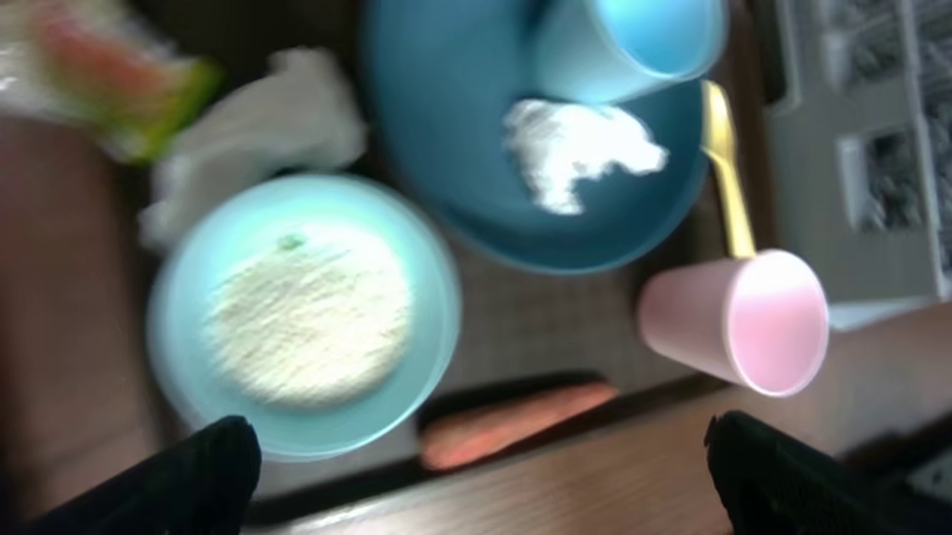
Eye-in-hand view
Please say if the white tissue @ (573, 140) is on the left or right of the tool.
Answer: right
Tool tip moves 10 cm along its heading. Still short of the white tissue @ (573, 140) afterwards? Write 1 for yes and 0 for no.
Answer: 1
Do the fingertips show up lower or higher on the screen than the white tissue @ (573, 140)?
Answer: lower
